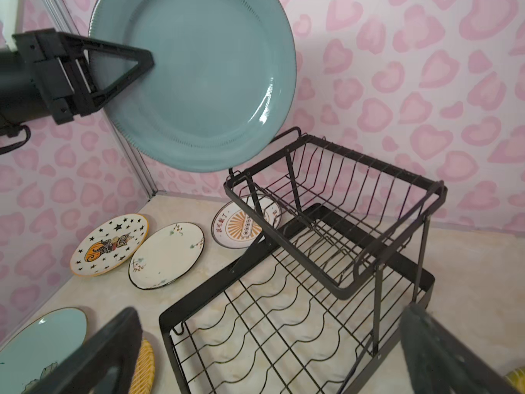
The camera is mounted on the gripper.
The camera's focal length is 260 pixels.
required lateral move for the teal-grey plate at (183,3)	left
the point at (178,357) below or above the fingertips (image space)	below
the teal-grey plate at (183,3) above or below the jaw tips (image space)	above
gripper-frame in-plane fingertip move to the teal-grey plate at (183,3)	87 millimeters left, 114 millimeters up
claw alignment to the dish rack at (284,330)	32 millimeters right, 354 millimeters down
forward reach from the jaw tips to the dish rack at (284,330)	233 millimeters
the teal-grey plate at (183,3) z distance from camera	280 millimeters
